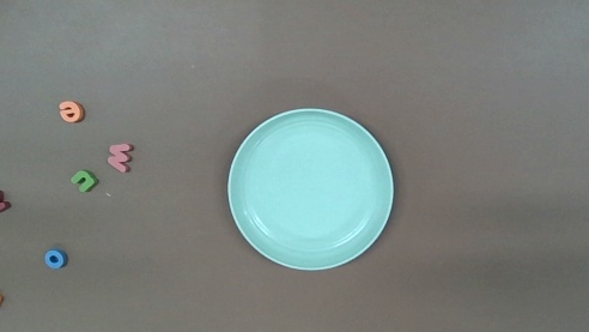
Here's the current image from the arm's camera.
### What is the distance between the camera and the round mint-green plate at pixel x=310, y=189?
23 in

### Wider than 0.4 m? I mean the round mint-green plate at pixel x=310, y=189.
No

